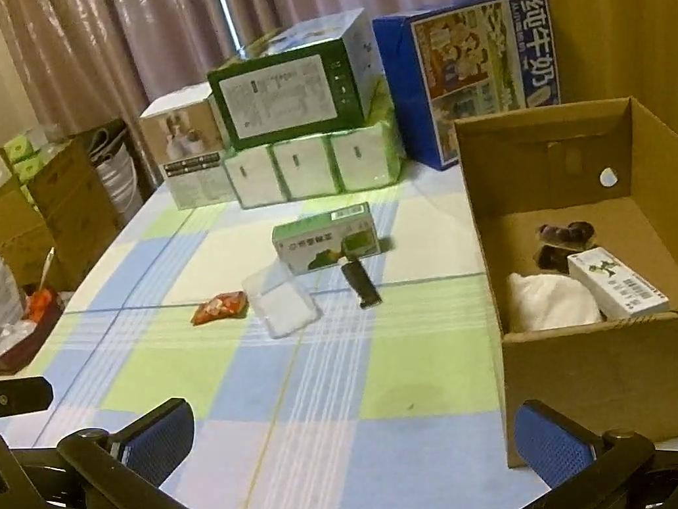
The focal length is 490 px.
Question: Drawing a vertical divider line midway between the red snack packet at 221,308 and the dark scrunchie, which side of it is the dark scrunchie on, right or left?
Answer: right

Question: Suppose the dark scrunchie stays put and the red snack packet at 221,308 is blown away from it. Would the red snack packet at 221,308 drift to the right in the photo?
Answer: no

